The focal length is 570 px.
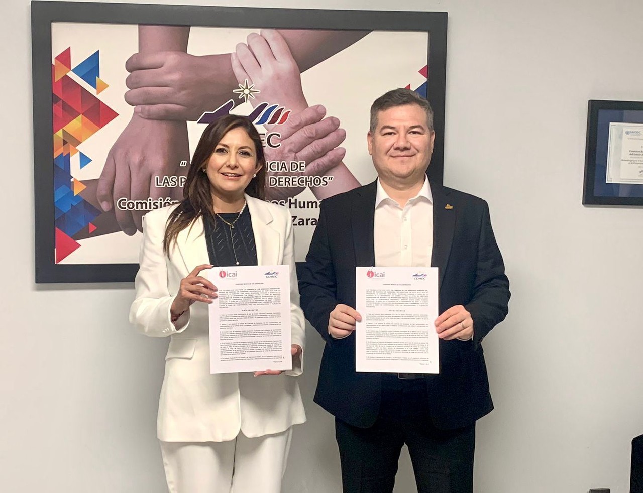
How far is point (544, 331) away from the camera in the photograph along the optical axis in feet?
7.92

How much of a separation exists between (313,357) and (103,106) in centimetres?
128

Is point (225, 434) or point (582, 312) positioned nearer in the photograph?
point (225, 434)

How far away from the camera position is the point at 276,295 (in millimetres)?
1598

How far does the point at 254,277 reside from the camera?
1.57 metres

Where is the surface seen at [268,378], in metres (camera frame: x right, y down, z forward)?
(-0.16, 0.39, 1.71)

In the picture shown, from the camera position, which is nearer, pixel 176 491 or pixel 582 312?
pixel 176 491

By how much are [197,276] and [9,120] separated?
3.95 ft

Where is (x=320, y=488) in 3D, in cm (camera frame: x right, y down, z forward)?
(0, 101, 239)

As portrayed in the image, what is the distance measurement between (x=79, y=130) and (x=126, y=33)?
0.41 metres

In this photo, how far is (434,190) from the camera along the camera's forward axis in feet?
5.78

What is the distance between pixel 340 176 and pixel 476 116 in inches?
24.0

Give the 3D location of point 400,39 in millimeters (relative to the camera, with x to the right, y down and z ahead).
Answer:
(311, -813, 2254)

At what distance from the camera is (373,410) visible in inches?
65.2

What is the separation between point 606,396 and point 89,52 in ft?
8.25

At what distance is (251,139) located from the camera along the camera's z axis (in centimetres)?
169

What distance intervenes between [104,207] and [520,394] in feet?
6.09

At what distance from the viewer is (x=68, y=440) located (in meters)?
2.28

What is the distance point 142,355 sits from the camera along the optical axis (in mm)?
2303

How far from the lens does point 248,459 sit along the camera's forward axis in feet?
5.60

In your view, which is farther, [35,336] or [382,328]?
[35,336]
